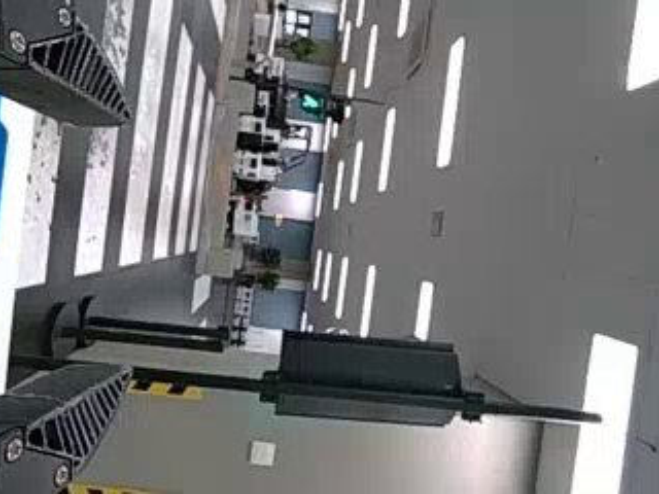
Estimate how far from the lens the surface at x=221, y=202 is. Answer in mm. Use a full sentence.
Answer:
The camera is separated from the surface at x=221, y=202 by 6412 millimetres.
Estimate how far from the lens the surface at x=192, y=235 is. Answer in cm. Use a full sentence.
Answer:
Seen from the camera, the surface at x=192, y=235 lies at a depth of 549.7 centimetres.
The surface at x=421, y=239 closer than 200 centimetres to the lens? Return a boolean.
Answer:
False
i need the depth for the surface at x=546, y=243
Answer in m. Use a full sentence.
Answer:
The surface at x=546, y=243 sits 2.714 metres from the camera.
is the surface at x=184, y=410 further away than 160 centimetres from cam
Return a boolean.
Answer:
True
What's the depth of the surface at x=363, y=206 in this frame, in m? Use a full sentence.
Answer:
The surface at x=363, y=206 has a depth from the camera of 7.894 metres.
